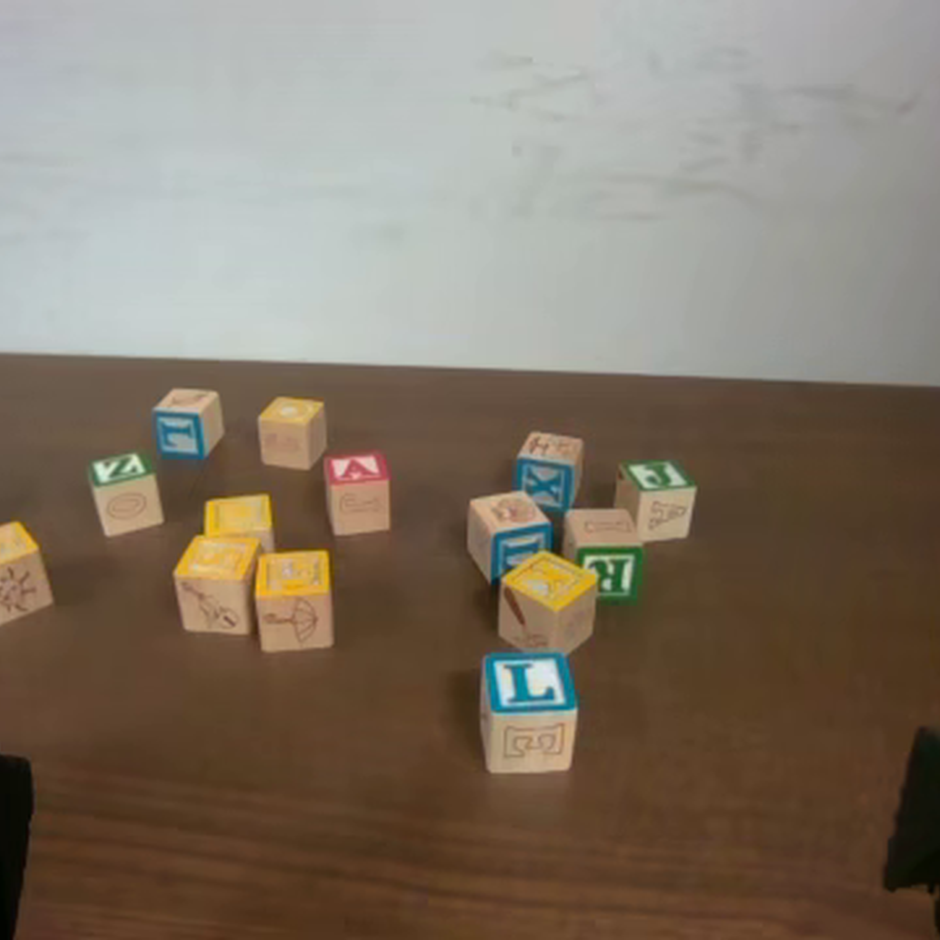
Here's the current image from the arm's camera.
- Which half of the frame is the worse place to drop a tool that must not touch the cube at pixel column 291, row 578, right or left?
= left
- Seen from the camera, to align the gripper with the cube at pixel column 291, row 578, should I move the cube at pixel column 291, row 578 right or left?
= right
